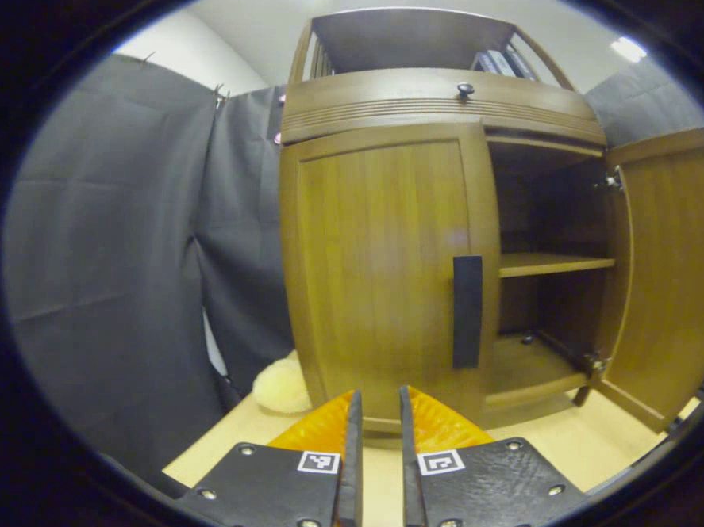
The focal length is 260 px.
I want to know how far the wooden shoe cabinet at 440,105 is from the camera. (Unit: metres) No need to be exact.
~0.30m
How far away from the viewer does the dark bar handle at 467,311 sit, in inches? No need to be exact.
~11in
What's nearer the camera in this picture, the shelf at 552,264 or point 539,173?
The shelf at 552,264
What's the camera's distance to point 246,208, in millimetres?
~923mm
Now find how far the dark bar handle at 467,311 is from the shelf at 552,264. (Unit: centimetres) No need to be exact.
~18cm
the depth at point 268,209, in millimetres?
~931mm
